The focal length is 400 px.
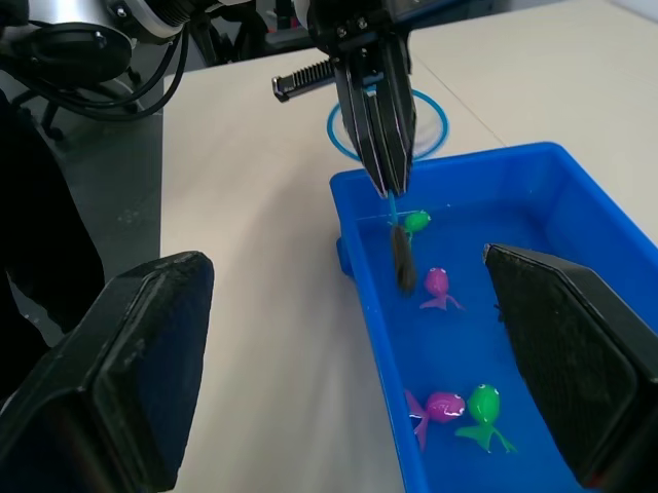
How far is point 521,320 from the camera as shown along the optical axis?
0.08 metres

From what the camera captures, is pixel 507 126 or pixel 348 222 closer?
pixel 348 222

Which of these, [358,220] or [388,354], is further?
[358,220]

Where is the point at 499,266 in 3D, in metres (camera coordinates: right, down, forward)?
(0.040, 0.006, 0.094)

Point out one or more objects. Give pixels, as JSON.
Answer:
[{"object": "small blue-rimmed hoop net", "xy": [430, 125]}]

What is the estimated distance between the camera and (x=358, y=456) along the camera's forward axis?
0.787ft

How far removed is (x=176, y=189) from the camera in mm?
445

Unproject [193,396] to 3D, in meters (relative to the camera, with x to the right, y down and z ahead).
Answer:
(-0.027, 0.031, 0.080)

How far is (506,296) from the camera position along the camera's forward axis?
91 millimetres

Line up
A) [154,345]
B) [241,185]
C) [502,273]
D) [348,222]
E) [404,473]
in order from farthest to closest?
1. [241,185]
2. [348,222]
3. [404,473]
4. [502,273]
5. [154,345]

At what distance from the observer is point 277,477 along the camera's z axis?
9.51 inches

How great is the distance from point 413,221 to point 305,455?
0.20 metres

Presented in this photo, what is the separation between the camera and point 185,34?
13.26 inches

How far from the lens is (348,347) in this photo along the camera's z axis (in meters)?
0.29

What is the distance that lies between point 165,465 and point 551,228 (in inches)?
13.58

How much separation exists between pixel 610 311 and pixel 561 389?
17 millimetres

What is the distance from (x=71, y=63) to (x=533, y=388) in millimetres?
339

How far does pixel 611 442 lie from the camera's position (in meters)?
0.06
